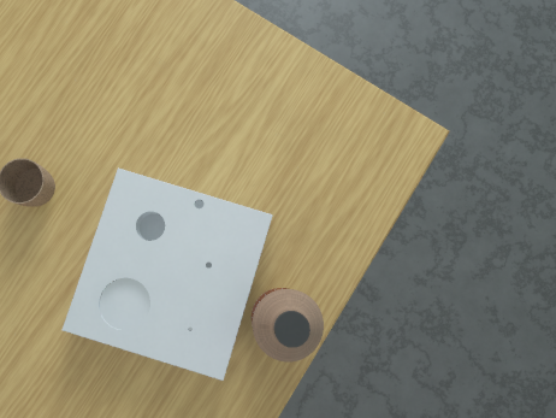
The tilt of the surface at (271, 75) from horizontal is 0 degrees.
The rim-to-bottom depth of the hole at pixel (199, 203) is 0.6 centimetres.
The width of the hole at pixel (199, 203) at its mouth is 1.0 centimetres.
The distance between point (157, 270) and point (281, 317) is 17.9 centimetres.
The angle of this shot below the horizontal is 82 degrees.
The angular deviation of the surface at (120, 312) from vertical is 90 degrees.
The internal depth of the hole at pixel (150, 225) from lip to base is 2.3 centimetres.
